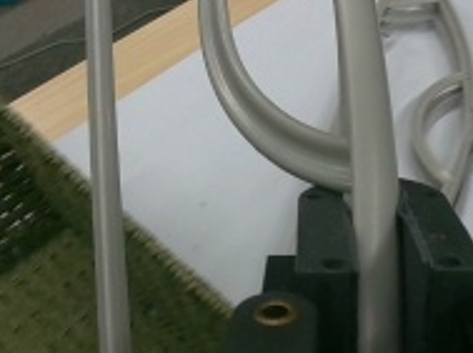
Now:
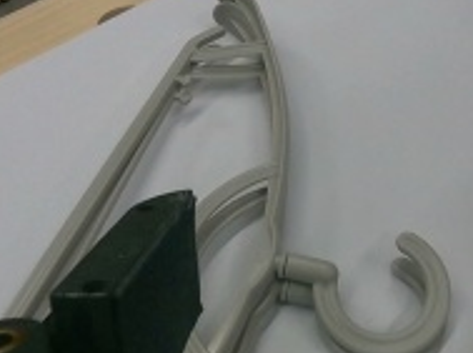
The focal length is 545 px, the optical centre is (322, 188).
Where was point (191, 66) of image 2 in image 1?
[387, 11]
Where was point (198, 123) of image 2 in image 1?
[395, 51]
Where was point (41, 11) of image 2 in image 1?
out of view
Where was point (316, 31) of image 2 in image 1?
out of view
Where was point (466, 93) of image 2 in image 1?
out of view
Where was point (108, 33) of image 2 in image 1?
out of view
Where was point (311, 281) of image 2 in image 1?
out of view
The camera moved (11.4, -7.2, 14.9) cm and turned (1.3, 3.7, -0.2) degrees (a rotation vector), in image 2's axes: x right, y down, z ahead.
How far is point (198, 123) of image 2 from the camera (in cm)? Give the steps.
Match in image 1: (395, 51)
Lens distortion: small
Corrected for the turn = (395, 51) rotated by (-1.3, -3.7, 0.2) degrees = (360, 65)
Disparity in x = 360 − 198 = 162 px
Pixels from centre = 360 − 322 = 38 px
Depth = (focal length × move right − pixels from centre × move ahead) / disparity = (545 × 11.4 − 38 × 14.9) / 162 = (6213 − 566.2) / 162 = 5646.8 / 162 = 34.9 cm
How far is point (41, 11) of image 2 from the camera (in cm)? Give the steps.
Match in image 1: out of view, so can't triangulate
Depth by eye ≈ 45.9 cm
